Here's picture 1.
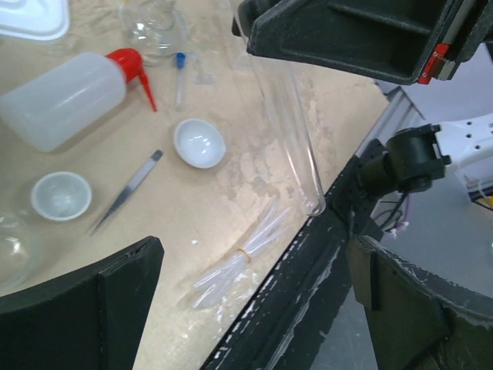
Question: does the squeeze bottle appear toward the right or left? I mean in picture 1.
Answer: left

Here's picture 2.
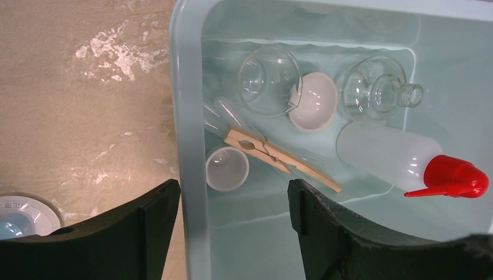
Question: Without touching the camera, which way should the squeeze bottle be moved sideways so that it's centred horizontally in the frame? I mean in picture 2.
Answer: left

